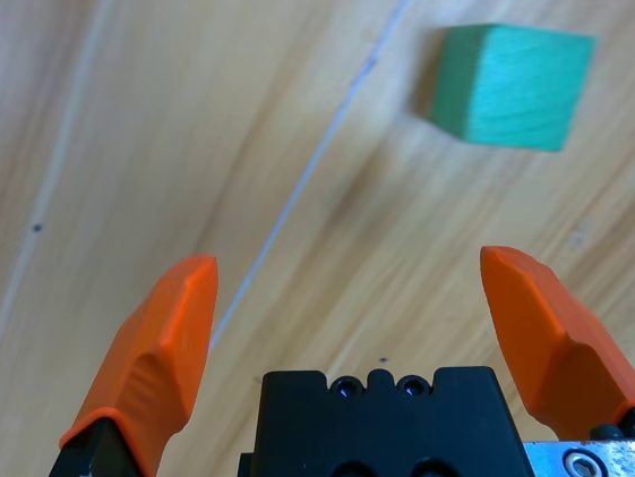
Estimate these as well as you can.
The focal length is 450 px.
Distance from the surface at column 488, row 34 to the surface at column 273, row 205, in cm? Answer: 11.2 cm
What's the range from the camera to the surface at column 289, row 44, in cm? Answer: 18.3 cm
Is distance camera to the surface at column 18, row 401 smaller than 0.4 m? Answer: Yes
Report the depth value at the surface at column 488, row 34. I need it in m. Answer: 0.151 m
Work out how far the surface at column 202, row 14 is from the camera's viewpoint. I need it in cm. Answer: 17.6 cm
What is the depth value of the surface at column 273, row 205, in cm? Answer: 21.0 cm
